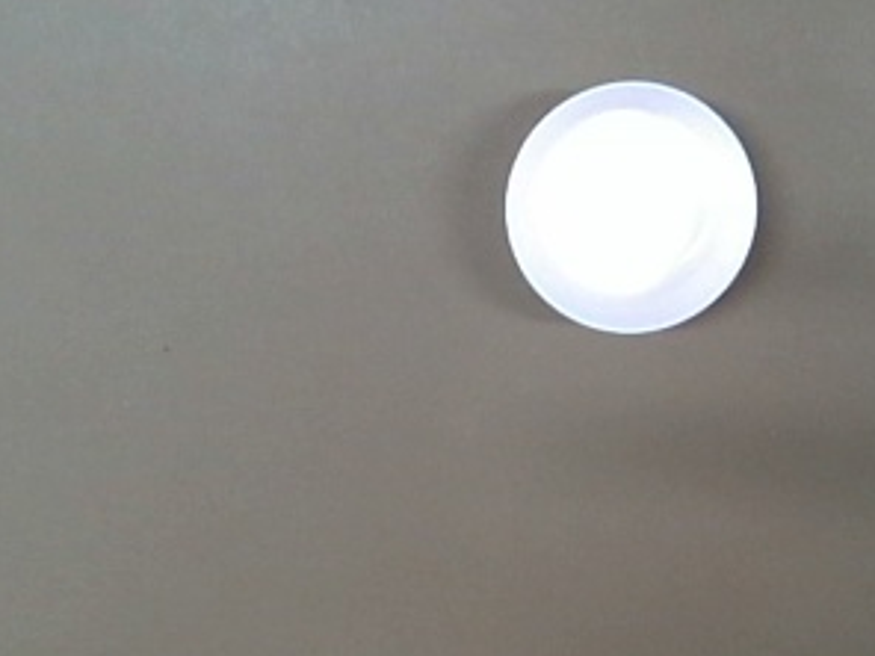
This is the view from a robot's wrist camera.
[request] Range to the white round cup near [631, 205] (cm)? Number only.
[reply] 58.2
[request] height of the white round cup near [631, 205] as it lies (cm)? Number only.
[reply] 2.0
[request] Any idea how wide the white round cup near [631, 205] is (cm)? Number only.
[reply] 12.2
